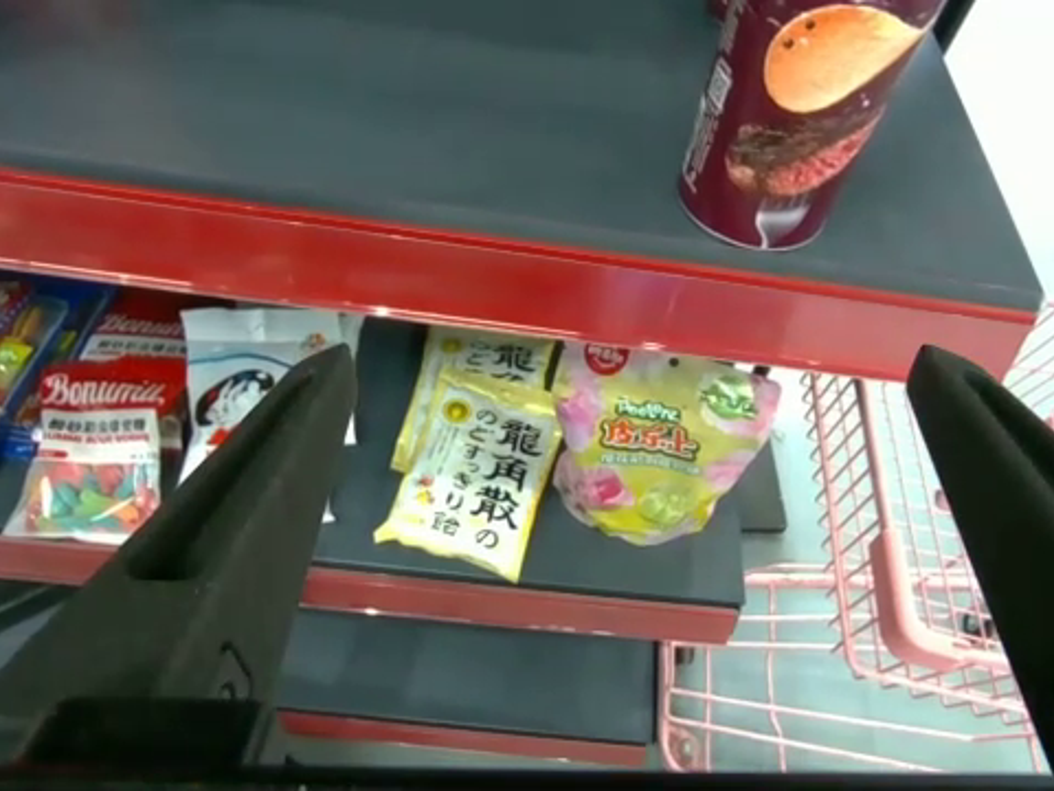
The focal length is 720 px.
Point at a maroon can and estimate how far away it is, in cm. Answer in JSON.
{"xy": [811, 53], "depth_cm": 23.3}
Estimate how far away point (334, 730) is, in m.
0.94
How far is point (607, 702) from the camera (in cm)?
97.2
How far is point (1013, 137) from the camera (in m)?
2.09
